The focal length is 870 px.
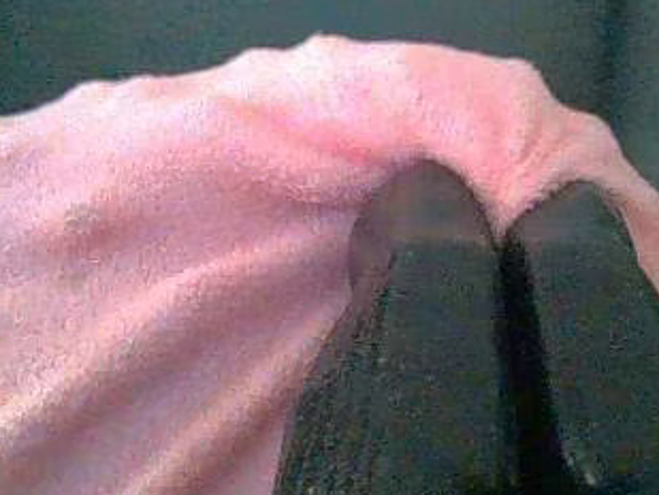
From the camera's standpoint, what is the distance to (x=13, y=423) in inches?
3.49

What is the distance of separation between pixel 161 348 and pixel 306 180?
0.088 ft

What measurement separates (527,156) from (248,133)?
35mm

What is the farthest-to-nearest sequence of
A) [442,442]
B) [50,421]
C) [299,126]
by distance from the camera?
1. [299,126]
2. [50,421]
3. [442,442]

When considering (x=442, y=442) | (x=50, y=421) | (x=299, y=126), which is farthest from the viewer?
(x=299, y=126)

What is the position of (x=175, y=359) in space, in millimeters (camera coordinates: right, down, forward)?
(-16, 12, 96)

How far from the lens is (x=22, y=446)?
8.7 cm

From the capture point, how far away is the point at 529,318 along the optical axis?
70 mm

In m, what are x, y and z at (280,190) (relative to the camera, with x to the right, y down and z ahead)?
(-0.006, -0.007, 0.109)

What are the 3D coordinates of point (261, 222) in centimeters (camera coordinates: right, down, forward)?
(-0.8, -0.3, 10.9)

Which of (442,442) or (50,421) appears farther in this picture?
(50,421)

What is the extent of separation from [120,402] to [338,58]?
0.166 feet

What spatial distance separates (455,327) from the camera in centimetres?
6.7

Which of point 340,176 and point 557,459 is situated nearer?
point 557,459

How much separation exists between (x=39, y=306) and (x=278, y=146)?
33mm

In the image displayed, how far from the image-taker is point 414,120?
0.10 metres

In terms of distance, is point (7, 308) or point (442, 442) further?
point (7, 308)

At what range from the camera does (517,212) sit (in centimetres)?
9.3

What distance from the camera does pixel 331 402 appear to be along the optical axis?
66mm

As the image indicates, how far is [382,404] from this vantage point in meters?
0.06

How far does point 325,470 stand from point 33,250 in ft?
0.19

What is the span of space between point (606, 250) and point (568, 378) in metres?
0.02

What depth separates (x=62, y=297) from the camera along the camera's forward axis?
102 mm
